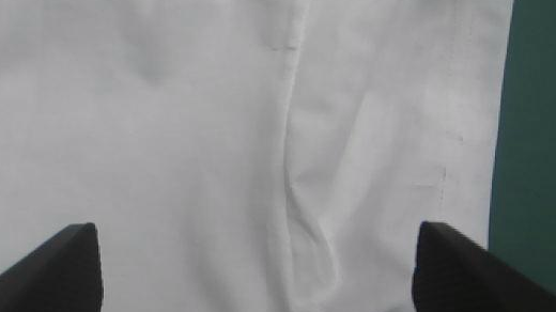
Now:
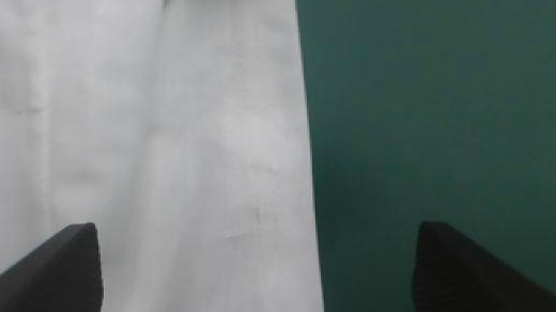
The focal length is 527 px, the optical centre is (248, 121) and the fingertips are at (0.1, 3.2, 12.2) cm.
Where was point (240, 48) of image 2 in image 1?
[454, 32]
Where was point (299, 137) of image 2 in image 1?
[490, 117]
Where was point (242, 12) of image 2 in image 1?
[463, 2]
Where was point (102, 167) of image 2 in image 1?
[334, 100]
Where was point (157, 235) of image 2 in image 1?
[356, 171]
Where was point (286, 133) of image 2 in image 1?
[479, 111]
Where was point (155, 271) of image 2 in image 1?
[350, 199]
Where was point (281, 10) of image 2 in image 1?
[500, 4]
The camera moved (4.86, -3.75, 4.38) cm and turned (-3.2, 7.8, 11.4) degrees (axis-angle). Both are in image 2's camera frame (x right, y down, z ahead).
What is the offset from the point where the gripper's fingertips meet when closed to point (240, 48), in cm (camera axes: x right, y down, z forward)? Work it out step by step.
Match in image 1: (454, 32)
Lens distortion: small
With the camera's turn undone = (454, 32) rotated by (3.2, -7.8, -11.4) degrees = (354, -25)
Parallax in x = 354 − 240 = 114 px
Pixels from centre = 354 − 248 = 106 px
Depth = (focal length × move right − pixels from centre × move ahead) / parallax = (527 × 4.86 − 106 × 4.38) / 114 = (2561.22 − 464.28) / 114 = 2096.94 / 114 = 18.4 cm
Right of the camera = (x − centre x) × depth / focal length = (240 − 248) × 18.4 / 527 = -0.3 cm
Down from the camera = (y − centre y) × depth / focal length = (48 − 121) × 18.4 / 527 = -2.5 cm
Offset = (right, down, depth) − fingertips = (-0.3, -2.5, 18.4) − (0.1, 3.2, 12.2) = (-0.4, -5.7, 6.2) cm
Between the fingers? no
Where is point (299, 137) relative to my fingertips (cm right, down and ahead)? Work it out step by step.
Match in image 1: (490, 117)
Lens distortion: small
With the camera's turn undone = (490, 117) rotated by (3.2, -7.8, -11.4) degrees = (401, 50)
Parallax in x = 401 − 299 = 102 px
Pixels from centre = 401 − 248 = 153 px
Depth = (focal length × move right − pixels from centre × move ahead) / parallax = (527 × 4.86 − 153 × 4.38) / 102 = (2561.22 − 670.14) / 102 = 1891.08 / 102 = 18.5 cm
Right of the camera = (x − centre x) × depth / focal length = (299 − 248) × 18.5 / 527 = 1.8 cm
Down from the camera = (y − centre y) × depth / focal length = (137 − 121) × 18.5 / 527 = 0.6 cm
Offset = (right, down, depth) − fingertips = (1.8, 0.6, 18.5) − (0.1, 3.2, 12.2) = (1.7, -2.6, 6.3) cm
Between the fingers? no
